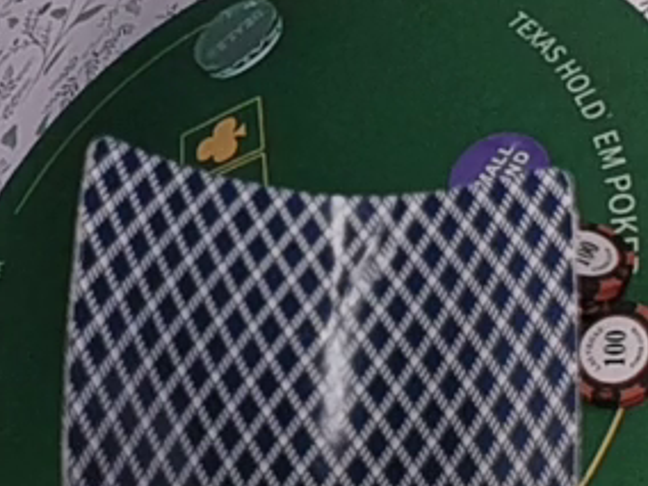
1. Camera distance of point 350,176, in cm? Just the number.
37.8
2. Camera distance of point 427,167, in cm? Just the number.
35.8
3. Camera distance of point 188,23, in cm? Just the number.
53.0
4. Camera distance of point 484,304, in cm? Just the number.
7.8
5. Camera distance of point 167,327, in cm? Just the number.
7.5
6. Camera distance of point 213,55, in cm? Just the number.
48.9
